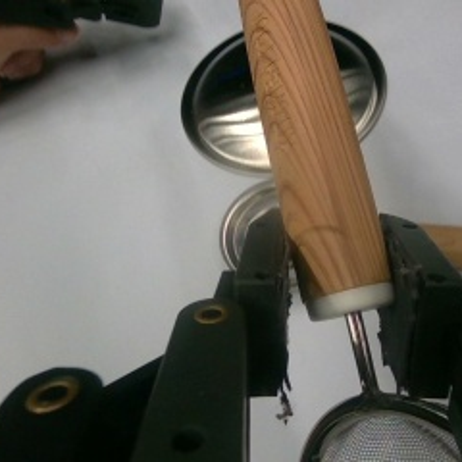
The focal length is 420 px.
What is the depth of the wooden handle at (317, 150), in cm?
10.1
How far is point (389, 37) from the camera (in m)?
0.31
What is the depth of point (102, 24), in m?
0.37
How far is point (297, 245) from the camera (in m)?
0.10
